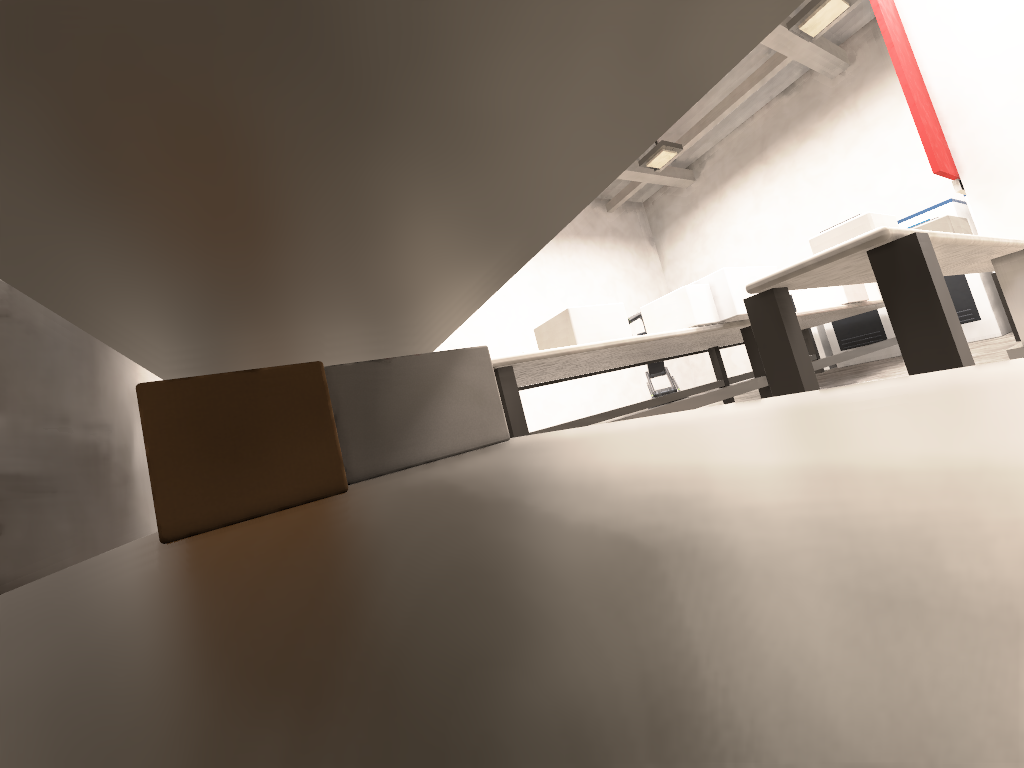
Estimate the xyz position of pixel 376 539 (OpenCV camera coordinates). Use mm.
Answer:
(-121, 139, 342)

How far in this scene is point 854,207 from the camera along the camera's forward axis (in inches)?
260.00

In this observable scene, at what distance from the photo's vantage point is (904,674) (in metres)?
0.084

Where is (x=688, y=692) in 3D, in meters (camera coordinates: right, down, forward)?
(0.043, 0.075, 0.094)

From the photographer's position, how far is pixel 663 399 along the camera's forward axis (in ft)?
13.651

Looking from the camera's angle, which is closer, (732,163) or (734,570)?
(734,570)

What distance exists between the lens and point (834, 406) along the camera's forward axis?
442 millimetres

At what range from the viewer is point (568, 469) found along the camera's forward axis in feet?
1.515

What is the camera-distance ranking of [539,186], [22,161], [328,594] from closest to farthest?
[328,594] → [22,161] → [539,186]

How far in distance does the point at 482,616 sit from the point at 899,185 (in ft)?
30.103

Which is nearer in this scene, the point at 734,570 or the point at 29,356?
the point at 734,570

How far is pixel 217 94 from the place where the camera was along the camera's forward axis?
498mm

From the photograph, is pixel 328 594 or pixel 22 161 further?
pixel 22 161

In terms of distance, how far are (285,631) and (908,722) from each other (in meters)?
0.229

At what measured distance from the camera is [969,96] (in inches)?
96.91

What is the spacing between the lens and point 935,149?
2.407 m

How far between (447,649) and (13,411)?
1972mm

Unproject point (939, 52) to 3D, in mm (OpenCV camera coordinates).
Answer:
(2830, -2195, 2536)

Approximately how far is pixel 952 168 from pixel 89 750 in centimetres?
416.8

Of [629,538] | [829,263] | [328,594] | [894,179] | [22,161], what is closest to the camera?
[629,538]

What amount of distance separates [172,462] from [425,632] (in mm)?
908

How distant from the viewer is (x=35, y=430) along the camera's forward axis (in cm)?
135.0

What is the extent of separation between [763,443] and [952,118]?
3914mm
